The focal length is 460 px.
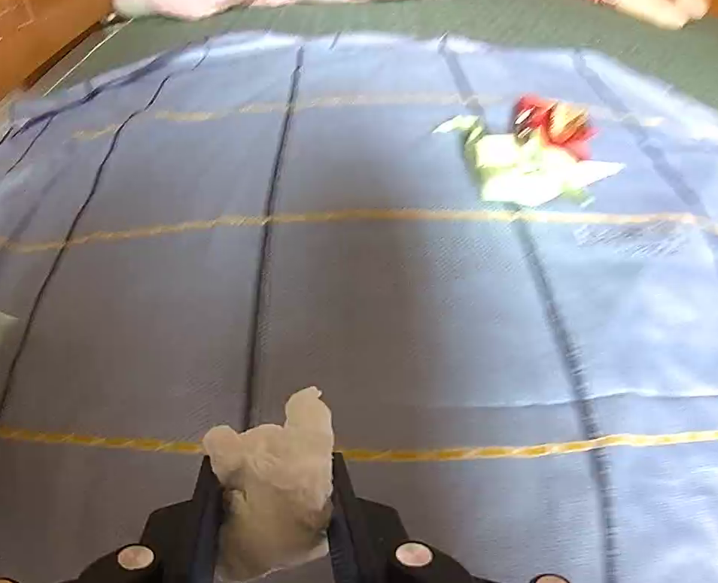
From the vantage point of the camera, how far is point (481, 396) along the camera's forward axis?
0.700ft

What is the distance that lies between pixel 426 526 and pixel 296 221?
0.200 metres

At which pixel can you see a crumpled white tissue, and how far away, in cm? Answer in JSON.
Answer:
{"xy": [275, 488], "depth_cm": 9.1}

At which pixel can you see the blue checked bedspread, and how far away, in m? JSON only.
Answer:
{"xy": [433, 331], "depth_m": 0.239}

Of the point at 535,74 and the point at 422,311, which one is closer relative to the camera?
the point at 422,311

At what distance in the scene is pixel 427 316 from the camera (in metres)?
0.245

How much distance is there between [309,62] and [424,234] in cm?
28.9

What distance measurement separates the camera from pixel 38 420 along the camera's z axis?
0.208 m

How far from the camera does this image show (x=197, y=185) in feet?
1.083

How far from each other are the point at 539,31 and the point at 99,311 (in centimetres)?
64.2

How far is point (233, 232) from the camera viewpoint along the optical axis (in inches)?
11.54

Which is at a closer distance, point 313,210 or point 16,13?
point 313,210

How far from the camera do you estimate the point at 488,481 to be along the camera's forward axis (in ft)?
0.613

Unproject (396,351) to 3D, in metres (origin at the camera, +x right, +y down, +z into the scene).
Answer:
(0.019, 0.030, 0.232)

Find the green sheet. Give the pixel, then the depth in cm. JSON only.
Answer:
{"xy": [546, 15], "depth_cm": 60.7}

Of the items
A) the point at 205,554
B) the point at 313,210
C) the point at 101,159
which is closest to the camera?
the point at 205,554

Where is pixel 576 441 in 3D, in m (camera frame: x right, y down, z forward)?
(0.106, 0.066, 0.195)

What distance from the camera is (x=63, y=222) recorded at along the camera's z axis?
319 millimetres

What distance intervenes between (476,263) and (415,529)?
0.154 m

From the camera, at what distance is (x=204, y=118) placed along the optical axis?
396 millimetres
